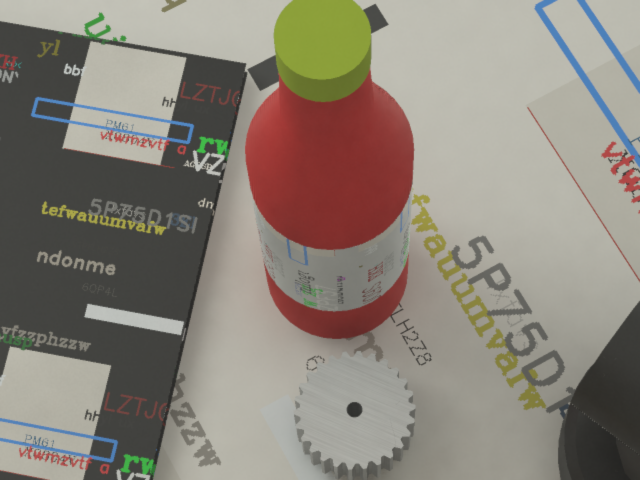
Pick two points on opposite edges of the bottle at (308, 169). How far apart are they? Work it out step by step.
Real span ≈ 5.8 cm
Opposite edges: (247, 169), (412, 169)
Span in pixels = 412 − 247 = 165 px
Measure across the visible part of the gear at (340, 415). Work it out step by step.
Real span ≈ 4.9 cm
Opposite edges: (294, 415), (414, 415)
Span in pixels = 414 − 294 = 120 px
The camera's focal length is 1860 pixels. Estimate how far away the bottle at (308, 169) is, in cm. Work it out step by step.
Depth = focal length × real span ÷ span in pixels = 1860 × 5.8 ÷ 165 = 65.4 cm
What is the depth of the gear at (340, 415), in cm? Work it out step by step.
Depth = focal length × real span ÷ span in pixels = 1860 × 4.9 ÷ 120 = 76.0 cm
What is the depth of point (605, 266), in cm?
78.5
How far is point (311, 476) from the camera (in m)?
0.759
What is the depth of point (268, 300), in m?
0.784
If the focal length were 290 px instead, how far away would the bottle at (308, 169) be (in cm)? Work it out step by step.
Depth = focal length × real span ÷ span in pixels = 290 × 5.8 ÷ 165 = 10.2 cm
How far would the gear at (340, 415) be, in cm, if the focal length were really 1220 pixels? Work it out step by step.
Depth = focal length × real span ÷ span in pixels = 1220 × 4.9 ÷ 120 = 49.8 cm
